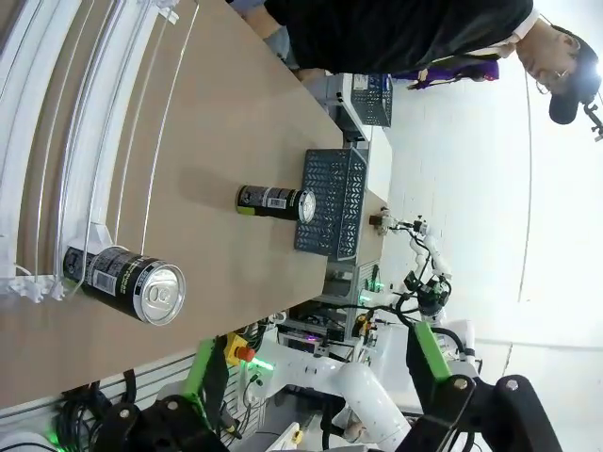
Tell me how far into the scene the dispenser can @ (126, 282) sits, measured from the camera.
25.8 cm.
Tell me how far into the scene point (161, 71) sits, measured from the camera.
Maybe 40.3 cm.
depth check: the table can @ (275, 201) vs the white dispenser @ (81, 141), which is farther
The table can.
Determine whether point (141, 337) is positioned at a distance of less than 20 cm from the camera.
no
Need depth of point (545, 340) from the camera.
Looks like 355.2 cm.
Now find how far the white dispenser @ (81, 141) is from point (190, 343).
That's roughly 37.6 cm.
